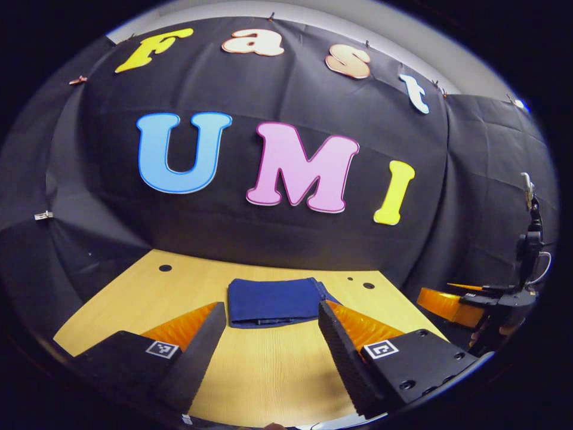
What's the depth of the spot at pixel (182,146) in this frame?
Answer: 52.2 cm
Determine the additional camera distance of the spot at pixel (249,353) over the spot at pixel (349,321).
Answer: 22.3 cm
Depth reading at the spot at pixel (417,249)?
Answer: 85.4 cm
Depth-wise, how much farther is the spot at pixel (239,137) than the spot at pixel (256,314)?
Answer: 8.8 cm
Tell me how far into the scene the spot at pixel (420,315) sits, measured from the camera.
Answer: 51.8 cm
